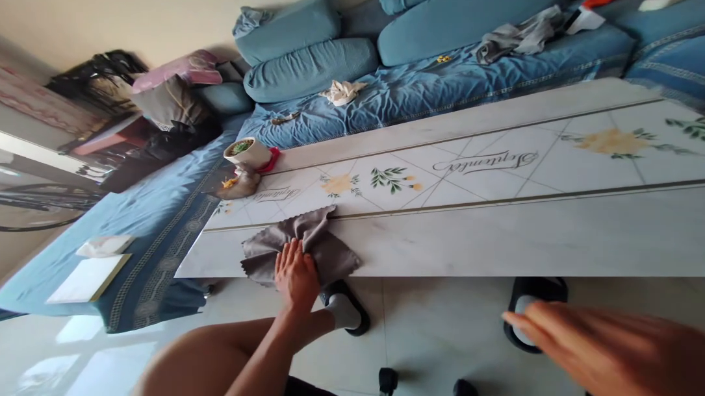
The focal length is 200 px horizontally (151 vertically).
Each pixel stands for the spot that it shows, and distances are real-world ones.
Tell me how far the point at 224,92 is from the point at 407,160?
153.6 cm

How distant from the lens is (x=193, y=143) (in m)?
1.346

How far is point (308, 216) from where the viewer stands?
21.08 inches

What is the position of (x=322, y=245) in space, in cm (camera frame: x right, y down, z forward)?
(-6.6, 13.9, 45.1)

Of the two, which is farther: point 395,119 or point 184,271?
point 395,119

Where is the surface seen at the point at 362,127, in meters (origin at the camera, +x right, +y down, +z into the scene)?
(0.050, -0.453, 0.968)

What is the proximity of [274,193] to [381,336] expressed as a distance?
716 mm

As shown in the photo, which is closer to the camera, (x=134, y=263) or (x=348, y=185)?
(x=348, y=185)

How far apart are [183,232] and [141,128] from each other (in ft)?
5.070

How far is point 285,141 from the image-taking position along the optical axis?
1096 mm

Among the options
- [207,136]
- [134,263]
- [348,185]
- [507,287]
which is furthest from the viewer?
[207,136]

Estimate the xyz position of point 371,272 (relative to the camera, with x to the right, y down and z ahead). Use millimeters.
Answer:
(38, 188, 392)

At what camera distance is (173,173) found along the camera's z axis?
124.3cm

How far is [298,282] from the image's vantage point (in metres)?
0.402

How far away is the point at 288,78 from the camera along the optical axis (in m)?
1.227

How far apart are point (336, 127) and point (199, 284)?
3.718 feet

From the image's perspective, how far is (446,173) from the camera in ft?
1.552

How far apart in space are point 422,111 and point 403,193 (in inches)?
26.41

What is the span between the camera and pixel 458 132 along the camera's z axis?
0.547 meters

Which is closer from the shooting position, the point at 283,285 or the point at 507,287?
the point at 283,285

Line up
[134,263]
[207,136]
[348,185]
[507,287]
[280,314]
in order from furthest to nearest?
[207,136]
[134,263]
[507,287]
[348,185]
[280,314]

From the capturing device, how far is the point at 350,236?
1.508 feet

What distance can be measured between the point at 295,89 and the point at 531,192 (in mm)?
1430
